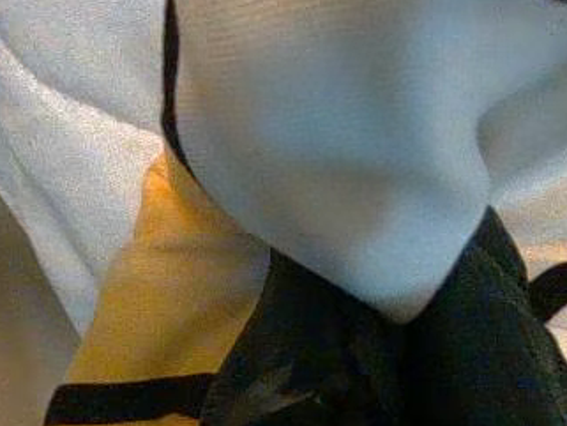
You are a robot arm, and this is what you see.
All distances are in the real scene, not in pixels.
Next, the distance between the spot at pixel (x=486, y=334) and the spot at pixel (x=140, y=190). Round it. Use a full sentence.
In the real scene, the spot at pixel (x=486, y=334) and the spot at pixel (x=140, y=190) are separated by 3 in, point to point.
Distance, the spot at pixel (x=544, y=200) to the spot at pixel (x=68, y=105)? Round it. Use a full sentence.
The spot at pixel (x=544, y=200) and the spot at pixel (x=68, y=105) sit about 3 in from each other.
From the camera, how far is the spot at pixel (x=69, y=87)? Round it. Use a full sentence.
Along the camera's viewing axis, the spot at pixel (x=69, y=87) is 5 in out.
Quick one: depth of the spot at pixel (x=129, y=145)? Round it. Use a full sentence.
The depth of the spot at pixel (x=129, y=145) is 5 in.
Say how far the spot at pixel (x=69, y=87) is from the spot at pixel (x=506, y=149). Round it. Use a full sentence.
The estimated distance from the spot at pixel (x=506, y=149) to the spot at pixel (x=69, y=87) is 3 in.
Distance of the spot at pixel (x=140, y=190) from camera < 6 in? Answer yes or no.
yes
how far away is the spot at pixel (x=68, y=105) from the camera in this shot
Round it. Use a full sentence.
The spot at pixel (x=68, y=105) sits 5 in from the camera.
